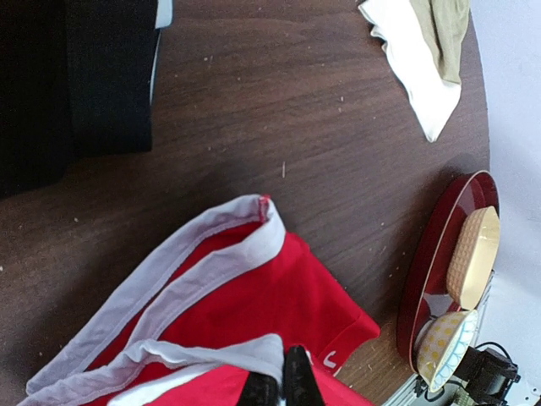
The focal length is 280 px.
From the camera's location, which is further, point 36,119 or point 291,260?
point 291,260

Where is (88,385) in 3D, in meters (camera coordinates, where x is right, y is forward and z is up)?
(-0.109, 0.116, -0.099)

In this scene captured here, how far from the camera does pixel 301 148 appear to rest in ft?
0.58

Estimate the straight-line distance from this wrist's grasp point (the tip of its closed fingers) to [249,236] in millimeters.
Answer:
68

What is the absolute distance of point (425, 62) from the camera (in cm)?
22.8

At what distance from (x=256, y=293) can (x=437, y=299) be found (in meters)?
0.30

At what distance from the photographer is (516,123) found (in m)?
0.38

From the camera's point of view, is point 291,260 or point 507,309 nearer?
point 291,260

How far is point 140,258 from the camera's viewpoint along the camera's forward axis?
135 millimetres

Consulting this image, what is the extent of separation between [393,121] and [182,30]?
0.18 metres

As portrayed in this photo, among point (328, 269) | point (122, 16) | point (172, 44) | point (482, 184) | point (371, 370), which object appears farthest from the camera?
point (482, 184)

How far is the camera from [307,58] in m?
0.17

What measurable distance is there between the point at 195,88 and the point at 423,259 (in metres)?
0.25

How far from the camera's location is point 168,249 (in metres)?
0.14

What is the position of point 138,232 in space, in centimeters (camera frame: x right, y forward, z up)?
(-7.1, 13.2, -1.1)

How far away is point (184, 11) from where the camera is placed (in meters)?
0.12

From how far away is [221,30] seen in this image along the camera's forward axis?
13.4 cm

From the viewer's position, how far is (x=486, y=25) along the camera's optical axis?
345 millimetres

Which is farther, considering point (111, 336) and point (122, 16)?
point (111, 336)

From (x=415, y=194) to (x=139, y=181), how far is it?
0.793 feet

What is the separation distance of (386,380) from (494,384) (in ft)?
0.70

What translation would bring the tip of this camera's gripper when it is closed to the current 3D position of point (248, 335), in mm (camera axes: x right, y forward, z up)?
(-20, 78, -28)

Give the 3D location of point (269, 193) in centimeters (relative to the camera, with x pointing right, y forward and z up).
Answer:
(-0.6, 17.0, 1.1)

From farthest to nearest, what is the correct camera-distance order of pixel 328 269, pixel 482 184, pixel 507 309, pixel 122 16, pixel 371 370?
1. pixel 507 309
2. pixel 482 184
3. pixel 371 370
4. pixel 328 269
5. pixel 122 16

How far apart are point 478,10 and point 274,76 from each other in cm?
50.0

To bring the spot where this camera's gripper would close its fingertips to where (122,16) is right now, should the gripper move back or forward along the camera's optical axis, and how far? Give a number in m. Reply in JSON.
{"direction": "back", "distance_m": 0.027}

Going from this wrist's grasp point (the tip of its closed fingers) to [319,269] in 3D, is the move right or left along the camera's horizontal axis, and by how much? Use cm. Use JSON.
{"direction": "right", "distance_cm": 2.8}
